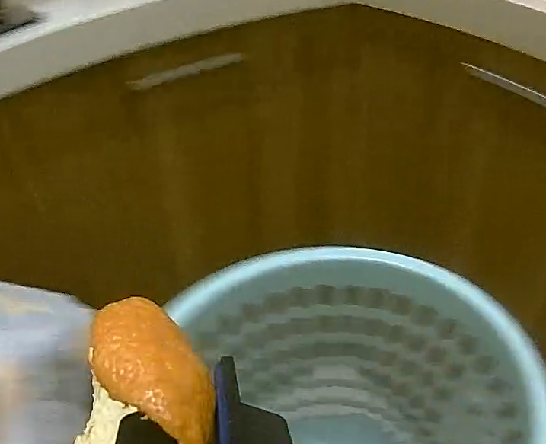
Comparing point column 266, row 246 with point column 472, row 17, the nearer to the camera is point column 472, row 17.
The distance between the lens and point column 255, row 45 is five hundred fifty-four millimetres.
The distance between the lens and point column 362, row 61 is six hundred forty-two millimetres.
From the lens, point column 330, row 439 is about four hundred forty-nine millimetres away.
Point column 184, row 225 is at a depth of six hundred thirty-one millimetres.
